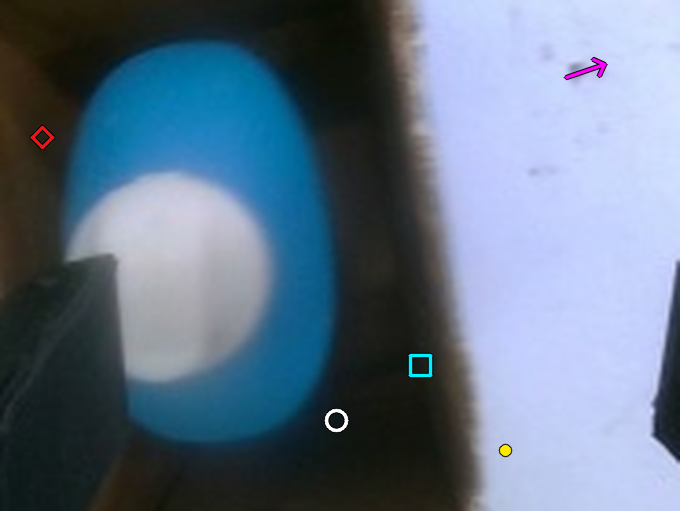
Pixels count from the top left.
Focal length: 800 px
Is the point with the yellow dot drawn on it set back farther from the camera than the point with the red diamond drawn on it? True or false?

True

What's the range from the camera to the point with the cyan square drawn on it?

31 cm

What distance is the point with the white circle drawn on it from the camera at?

30 cm

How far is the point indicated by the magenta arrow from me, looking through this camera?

32 cm

